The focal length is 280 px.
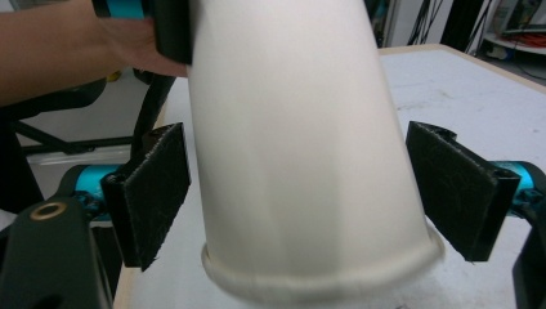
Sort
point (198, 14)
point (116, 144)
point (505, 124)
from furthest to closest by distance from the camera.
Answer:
point (116, 144)
point (505, 124)
point (198, 14)

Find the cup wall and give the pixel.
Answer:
(290, 129)

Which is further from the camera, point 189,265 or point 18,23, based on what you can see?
point 18,23

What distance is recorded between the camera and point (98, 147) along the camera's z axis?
151.1 centimetres

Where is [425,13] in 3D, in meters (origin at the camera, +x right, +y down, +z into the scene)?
(0.600, -0.553, 1.091)

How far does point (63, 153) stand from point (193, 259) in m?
1.652

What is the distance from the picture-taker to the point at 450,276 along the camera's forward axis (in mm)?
180

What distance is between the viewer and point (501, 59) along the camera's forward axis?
238.0 centimetres

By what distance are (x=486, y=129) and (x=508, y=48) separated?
9.039 feet

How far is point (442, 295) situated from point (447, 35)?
1.397 m

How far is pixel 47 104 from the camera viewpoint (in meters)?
0.302

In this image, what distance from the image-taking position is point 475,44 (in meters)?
1.224

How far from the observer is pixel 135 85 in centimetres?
226.2

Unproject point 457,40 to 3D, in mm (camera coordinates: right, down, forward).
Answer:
(812, -499, 1218)

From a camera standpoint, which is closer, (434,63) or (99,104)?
(434,63)

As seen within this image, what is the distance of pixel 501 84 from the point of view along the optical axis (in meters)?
0.406

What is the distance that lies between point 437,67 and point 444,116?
0.172 metres

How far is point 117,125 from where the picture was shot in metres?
1.756
